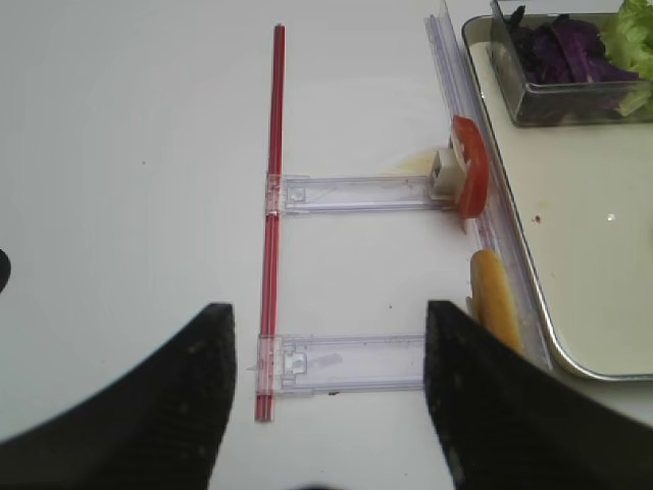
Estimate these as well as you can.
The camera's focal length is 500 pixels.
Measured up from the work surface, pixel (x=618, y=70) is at 4 cm.
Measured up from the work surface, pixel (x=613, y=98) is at 3 cm.
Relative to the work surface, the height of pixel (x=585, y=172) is 0 cm.
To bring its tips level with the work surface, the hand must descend 21 cm.
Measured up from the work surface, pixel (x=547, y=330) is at 2 cm.
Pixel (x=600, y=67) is 4 cm above the work surface.
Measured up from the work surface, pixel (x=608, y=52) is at 3 cm.
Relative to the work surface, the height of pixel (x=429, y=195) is 0 cm.
